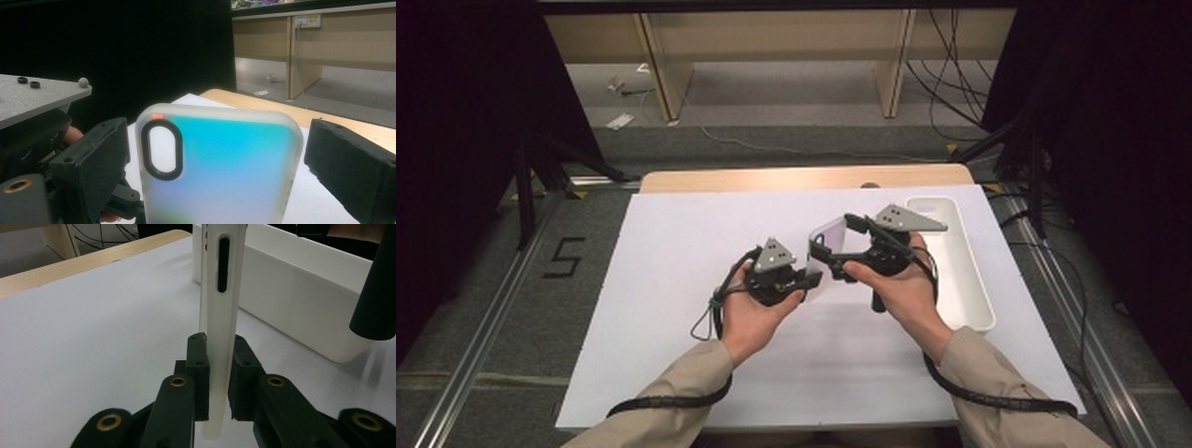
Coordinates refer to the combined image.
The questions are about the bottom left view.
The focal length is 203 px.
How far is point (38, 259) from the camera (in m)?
1.556
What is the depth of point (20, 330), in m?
0.241
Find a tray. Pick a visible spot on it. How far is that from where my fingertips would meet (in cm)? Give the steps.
Where the fingertips would meet: at (215, 349), depth ≈ 11.4 cm
Tray: at (299, 303), depth ≈ 24.1 cm
Ahead = object depth − fingertip depth = 24.1 − 11.4 = 12.7 cm
Right of the fingertips ≈ 11.1 cm
Down from the fingertips ≈ -4.6 cm
Straight-line distance = √(ahead² + right² + down²) = √(12.7² + 11.1² + (-4.6)²) = 17.5 cm
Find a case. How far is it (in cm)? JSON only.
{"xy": [220, 340], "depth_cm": 7.6}
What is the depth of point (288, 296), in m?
0.245
